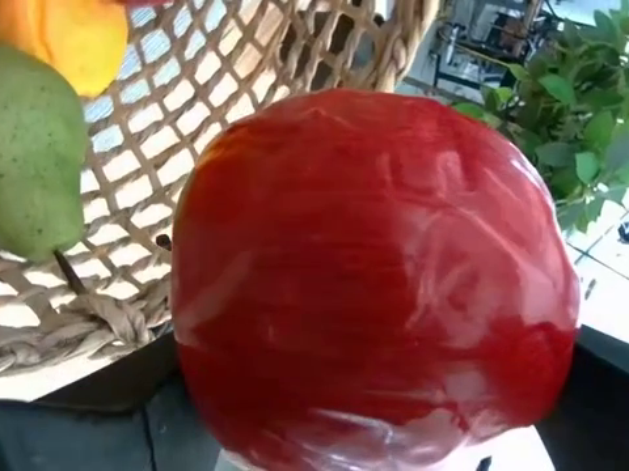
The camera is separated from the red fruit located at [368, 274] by 2.4 inches.
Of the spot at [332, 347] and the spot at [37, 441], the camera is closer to the spot at [37, 441].
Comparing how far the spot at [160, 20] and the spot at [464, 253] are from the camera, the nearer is the spot at [464, 253].
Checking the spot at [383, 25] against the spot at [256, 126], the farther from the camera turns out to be the spot at [383, 25].
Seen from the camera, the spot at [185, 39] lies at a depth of 12.0 inches.
